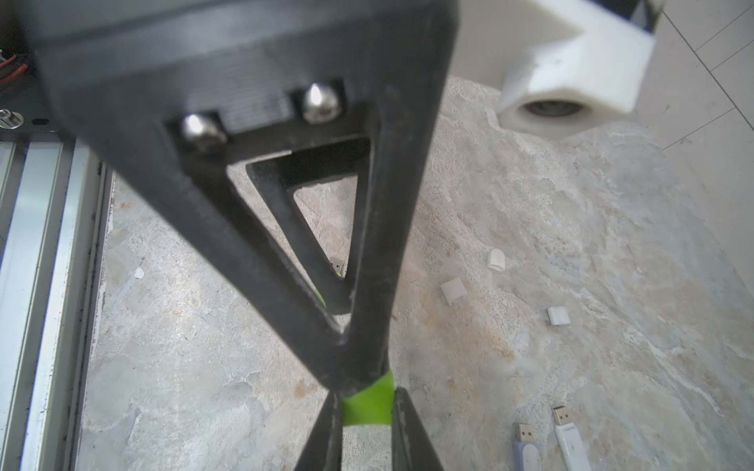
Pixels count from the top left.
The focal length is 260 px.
Prompt: Can you tell me the distance from the gripper's fingers to the small green cover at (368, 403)? In metres, please. Just the number.
Response: 0.012

